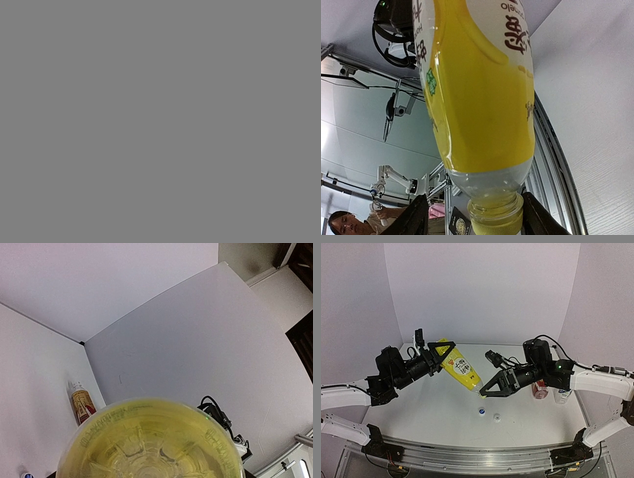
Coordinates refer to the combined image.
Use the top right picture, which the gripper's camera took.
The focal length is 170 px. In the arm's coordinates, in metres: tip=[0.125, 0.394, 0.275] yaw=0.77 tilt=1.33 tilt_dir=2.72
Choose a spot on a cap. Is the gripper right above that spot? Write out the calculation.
Cap: at (496, 226)
Going straight down, the gripper lands at: (604, 197)
Error right in the picture ≈ 0.017 m (as if seen from straight overhead; perspective puts the point's pixel left of the landing spot)
Error up in the picture ≈ -0.016 m
Picture right, in the arm's axes = (cos(yaw), sin(yaw)) = (cos(0.77), sin(0.77)) = (0.718, 0.696)
Picture up, in the arm's axes = (-sin(yaw), cos(yaw)) = (-0.696, 0.718)
Move = error right × picture right + error up × picture up = 0.017 × (0.718, 0.696) + (-0.016) × (-0.696, 0.718) = (0.023, 0.000) m
Goal = tip + move = (0.125, 0.394) + (0.023, 0.000) = (0.148, 0.394) m
Length of the move = √(0.023² + 0.000²) = 0.023 m
Lined up (within 0.02 m)? 0.023 ≥ 0.02, so no
